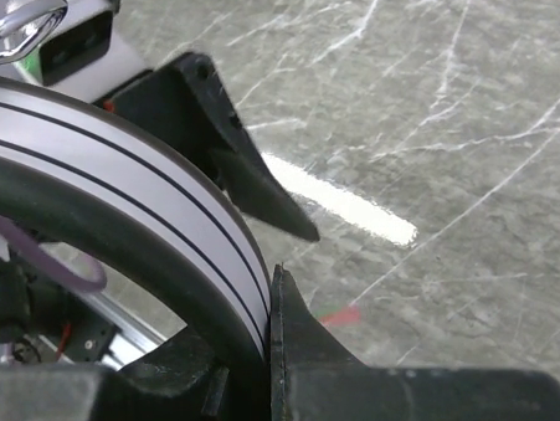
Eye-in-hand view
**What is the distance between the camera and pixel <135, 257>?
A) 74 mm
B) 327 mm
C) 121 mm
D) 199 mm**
A

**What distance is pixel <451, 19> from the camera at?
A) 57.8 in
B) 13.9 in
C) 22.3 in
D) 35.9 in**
C

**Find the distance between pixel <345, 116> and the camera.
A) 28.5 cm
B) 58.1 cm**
B

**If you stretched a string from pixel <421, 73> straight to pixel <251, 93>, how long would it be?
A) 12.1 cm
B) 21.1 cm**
B

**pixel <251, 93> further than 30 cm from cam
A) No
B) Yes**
B

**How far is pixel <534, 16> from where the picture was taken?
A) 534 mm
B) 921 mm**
A

